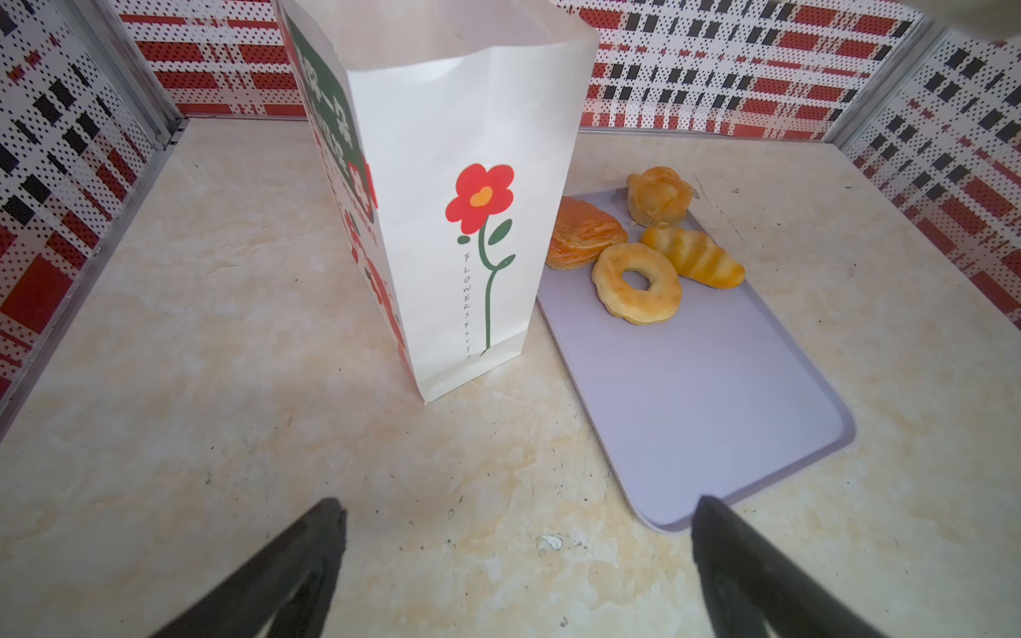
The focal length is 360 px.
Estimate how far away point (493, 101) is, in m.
0.146
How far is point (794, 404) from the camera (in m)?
0.374
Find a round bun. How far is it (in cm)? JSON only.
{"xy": [660, 195], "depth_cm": 46.6}
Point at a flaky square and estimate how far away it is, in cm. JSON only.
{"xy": [583, 232], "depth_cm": 41.7}
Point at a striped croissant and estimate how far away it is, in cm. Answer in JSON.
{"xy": [692, 256], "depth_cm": 43.5}
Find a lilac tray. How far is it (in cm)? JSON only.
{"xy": [719, 397], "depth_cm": 36.9}
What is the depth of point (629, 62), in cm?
59.9
